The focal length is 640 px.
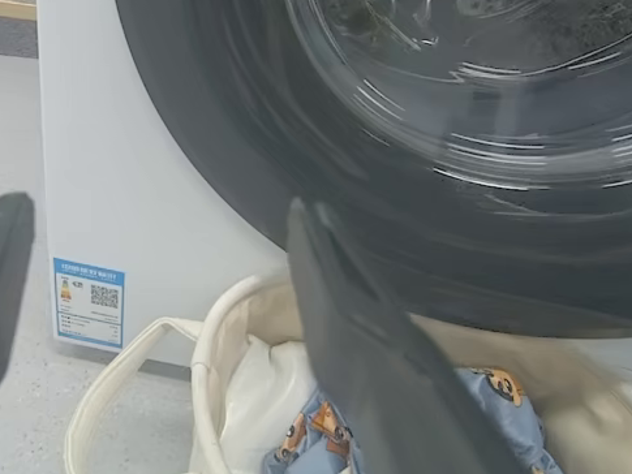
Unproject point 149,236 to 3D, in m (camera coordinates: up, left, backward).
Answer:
(-0.001, 0.142, -0.540)

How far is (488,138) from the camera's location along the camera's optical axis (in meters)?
0.494

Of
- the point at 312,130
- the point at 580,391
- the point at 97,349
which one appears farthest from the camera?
the point at 97,349

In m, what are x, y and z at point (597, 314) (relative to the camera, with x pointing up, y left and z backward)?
(-0.049, -0.184, -0.486)

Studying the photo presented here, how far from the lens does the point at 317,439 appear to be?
1.663ft

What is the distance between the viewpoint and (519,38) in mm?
458

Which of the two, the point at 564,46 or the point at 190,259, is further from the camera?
the point at 190,259

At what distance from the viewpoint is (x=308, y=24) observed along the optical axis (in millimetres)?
435

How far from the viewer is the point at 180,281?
1.886 feet

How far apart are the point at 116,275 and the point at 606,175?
0.394 m

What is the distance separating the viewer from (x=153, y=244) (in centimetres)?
54.6

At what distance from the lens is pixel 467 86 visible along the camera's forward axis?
18.79 inches

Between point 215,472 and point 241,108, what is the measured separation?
0.729 feet

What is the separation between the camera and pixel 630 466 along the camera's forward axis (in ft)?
1.616

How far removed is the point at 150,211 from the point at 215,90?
5.89 inches

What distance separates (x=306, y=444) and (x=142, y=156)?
24.7 cm

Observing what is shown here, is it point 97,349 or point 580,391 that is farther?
point 97,349

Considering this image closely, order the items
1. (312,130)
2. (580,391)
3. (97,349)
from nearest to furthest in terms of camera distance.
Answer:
(312,130), (580,391), (97,349)

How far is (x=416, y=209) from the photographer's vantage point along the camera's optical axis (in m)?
0.472

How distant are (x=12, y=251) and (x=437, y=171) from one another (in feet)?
1.324

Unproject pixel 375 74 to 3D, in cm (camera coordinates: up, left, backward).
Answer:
(11.5, -4.2, -46.2)

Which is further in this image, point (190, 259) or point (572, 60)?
point (190, 259)

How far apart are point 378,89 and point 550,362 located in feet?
0.800
